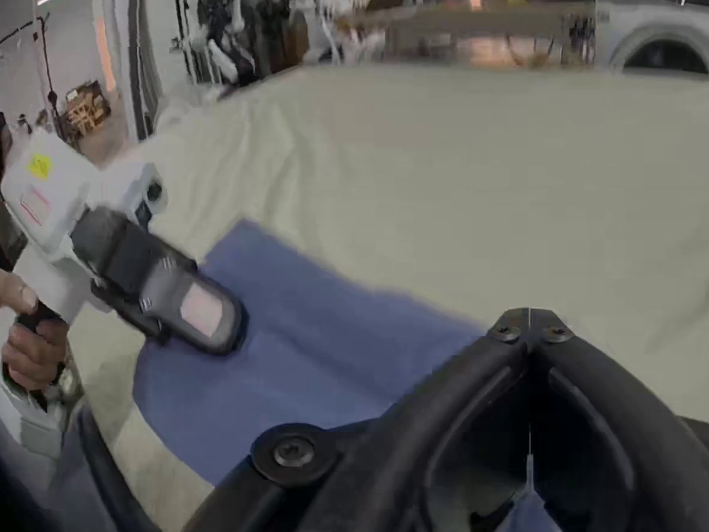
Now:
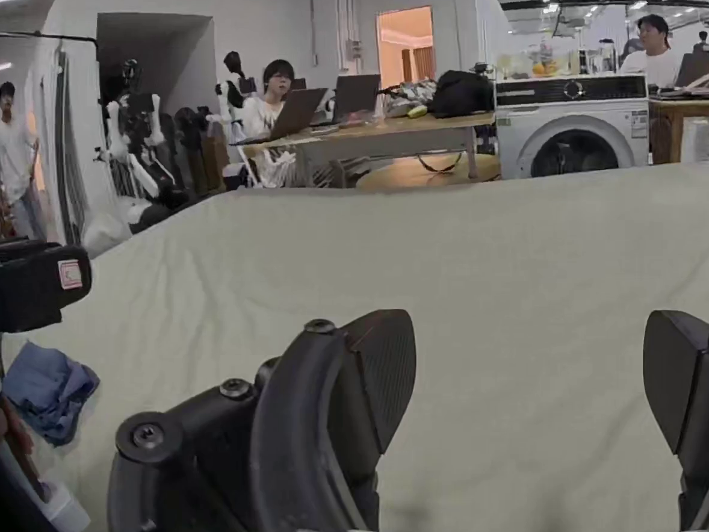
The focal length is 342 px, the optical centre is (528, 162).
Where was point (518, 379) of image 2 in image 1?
[621, 228]
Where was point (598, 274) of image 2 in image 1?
[696, 156]
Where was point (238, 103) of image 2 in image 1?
out of view
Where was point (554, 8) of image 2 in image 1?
out of view
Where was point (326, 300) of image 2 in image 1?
[426, 146]
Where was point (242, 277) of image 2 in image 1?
[335, 127]
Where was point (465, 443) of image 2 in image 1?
[567, 278]
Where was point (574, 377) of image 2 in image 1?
[674, 235]
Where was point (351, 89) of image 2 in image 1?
out of view
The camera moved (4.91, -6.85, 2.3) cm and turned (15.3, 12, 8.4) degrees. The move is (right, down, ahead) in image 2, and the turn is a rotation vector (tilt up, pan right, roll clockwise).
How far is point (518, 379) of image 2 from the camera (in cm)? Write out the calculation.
Match in image 1: (621, 228)
Lens distortion: too large to triangulate
Estimated depth ≈ 28.8 cm
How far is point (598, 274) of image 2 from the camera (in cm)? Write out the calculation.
Match in image 1: (696, 156)
Lens distortion: too large to triangulate
Estimated depth ≈ 46.1 cm
